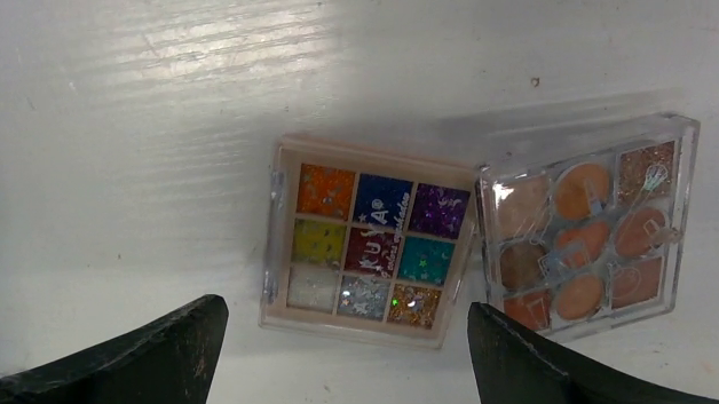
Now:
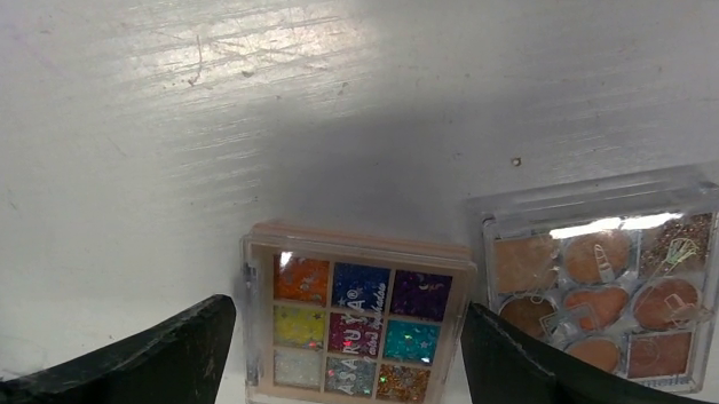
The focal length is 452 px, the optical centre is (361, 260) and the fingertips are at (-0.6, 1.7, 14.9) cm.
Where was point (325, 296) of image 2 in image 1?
[348, 210]
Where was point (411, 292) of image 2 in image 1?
[431, 207]
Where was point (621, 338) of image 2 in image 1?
[605, 270]
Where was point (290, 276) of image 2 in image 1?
[314, 188]
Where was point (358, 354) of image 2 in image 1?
[375, 270]
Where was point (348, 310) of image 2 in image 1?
[368, 225]
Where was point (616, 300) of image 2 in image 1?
[600, 233]
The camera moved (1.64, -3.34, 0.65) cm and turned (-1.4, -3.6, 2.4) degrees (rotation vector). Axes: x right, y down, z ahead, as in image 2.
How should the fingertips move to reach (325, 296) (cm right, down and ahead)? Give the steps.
Match in image 1: (348, 210)
Lens distortion: small
Without the rotation = (348, 210) rotated by (1.4, 3.6, -2.4) degrees = (374, 199)
Disparity in y = 199 - 296 = -97 px
Pixels from centre = 199 - 260 = -61 px
Depth = (focal length · move down - pixels from centre · move ahead) / disparity = (452 · (-3.34) - (-61) · 0.65) / (-97) = (-1509.68 - (-39.65)) / (-97) = -1470.03 / (-97) = 15.2 cm
Right of the camera = (x - centre x) · depth / focal length = (325 - 361) · 15.2 / 452 = -1.2 cm
Down from the camera = (y - centre y) · depth / focal length = (296 - 260) · 15.2 / 452 = 1.2 cm
From the fingertips = (right, down, depth) - fingertips = (-1.2, 1.2, 15.2) - (-0.6, 1.7, 14.9) = (-0.6, -0.5, 0.3) cm
Between the fingers? yes
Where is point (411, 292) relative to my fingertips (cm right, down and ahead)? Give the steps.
Match in image 1: (431, 207)
Lens distortion: small
Without the rotation = (431, 207) rotated by (1.4, 3.6, -2.4) degrees = (458, 192)
Disparity in y = 192 - 292 = -100 px
Pixels from centre = 192 - 260 = -68 px
Depth = (focal length · move down - pixels from centre · move ahead) / disparity = (452 · (-3.34) - (-68) · 0.65) / (-100) = (-1509.68 - (-44.2)) / (-100) = -1465.48 / (-100) = 14.7 cm
Right of the camera = (x - centre x) · depth / focal length = (411 - 361) · 14.7 / 452 = 1.6 cm
Down from the camera = (y - centre y) · depth / focal length = (292 - 260) · 14.7 / 452 = 1.0 cm
From the fingertips = (right, down, depth) - fingertips = (1.6, 1.0, 14.7) - (-0.6, 1.7, 14.9) = (2.2, -0.7, -0.2) cm
Between the fingers? maybe
